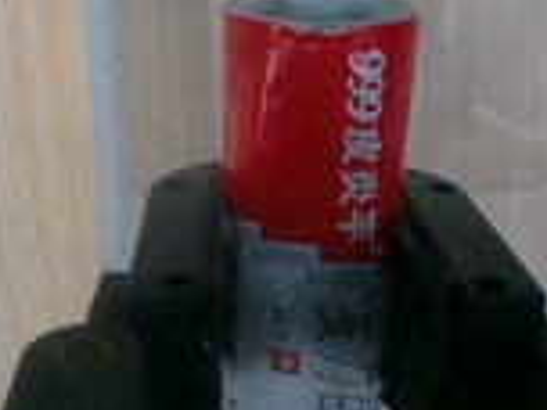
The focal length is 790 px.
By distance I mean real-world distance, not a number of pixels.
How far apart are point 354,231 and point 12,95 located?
17.7 centimetres

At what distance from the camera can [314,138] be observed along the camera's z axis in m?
0.086

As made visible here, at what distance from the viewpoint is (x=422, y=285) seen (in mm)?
83

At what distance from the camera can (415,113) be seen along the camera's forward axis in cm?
27.2

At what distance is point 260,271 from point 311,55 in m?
0.026

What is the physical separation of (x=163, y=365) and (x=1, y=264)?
0.191 metres

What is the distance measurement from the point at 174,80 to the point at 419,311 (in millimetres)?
179

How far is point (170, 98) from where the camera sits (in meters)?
0.250

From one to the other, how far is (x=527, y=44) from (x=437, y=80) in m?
0.034

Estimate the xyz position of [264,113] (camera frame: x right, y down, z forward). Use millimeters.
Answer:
(-1, -10, 87)

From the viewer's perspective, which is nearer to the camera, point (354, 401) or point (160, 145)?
point (354, 401)

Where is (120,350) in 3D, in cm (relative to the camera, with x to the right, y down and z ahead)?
(-1.4, 1.4, 7.2)

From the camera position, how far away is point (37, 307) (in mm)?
258

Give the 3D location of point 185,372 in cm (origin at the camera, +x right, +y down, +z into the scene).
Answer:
(-0.9, 1.7, 7.8)

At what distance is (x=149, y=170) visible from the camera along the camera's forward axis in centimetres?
25.5

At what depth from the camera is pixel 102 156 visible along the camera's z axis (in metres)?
0.249

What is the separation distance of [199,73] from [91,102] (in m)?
0.036

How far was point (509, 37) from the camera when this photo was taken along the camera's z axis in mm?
272

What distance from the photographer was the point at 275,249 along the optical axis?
0.091 m
